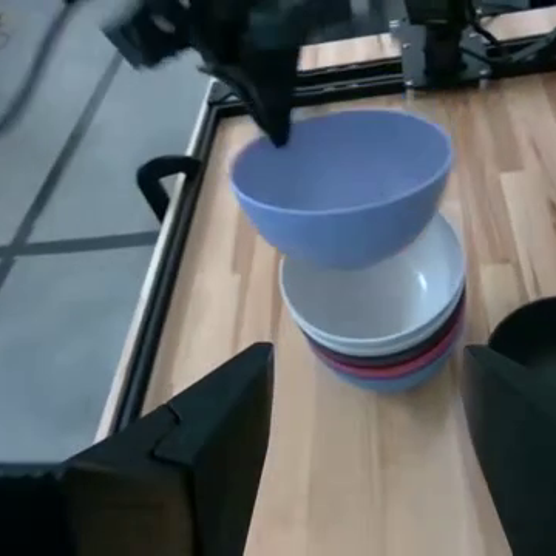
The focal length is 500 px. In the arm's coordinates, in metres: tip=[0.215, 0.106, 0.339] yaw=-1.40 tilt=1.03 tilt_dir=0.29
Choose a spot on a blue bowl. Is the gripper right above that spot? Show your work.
Blue bowl: at (339, 192)
Going straight down, the gripper lands: below the picture
Gap right in the picture ≈ -0.039 m
Gap up in the picture ≈ 0.261 m
Picture right, in the arm's axes = (cos(yaw), sin(yaw)) = (cos(-1.40), sin(-1.40)) = (0.170, -0.985)
Picture up, in the arm's axes = (-sin(yaw), cos(yaw)) = (0.985, 0.170)
Move = gap right × picture right + gap up × picture up = -0.039 × (0.170, -0.985) + 0.261 × (0.985, 0.170) = (0.250, 0.083) m
Target = tip + move = (0.215, 0.106) + (0.250, 0.083) = (0.465, 0.189) m
Length of the move = √(0.250² + 0.083²) = 0.263 m
Lined up (within 0.02 m)? 0.263 ≥ 0.02, so no
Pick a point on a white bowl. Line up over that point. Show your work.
White bowl: at (369, 309)
Going straight down, the gripper lands: below the picture
Gap right in the picture ≈ -0.032 m
Gap up in the picture ≈ 0.211 m
Picture right, in the arm's axes = (cos(yaw), sin(yaw)) = (cos(-1.40), sin(-1.40)) = (0.170, -0.985)
Picture up, in the arm's axes = (-sin(yaw), cos(yaw)) = (0.985, 0.170)
Move = gap right × picture right + gap up × picture up = -0.032 × (0.170, -0.985) + 0.211 × (0.985, 0.170) = (0.202, 0.067) m
Target = tip + move = (0.215, 0.106) + (0.202, 0.067) = (0.417, 0.173) m
Length of the move = √(0.202² + 0.067²) = 0.213 m
Already lined up (within 0.02 m)? 0.213 ≥ 0.02, so no
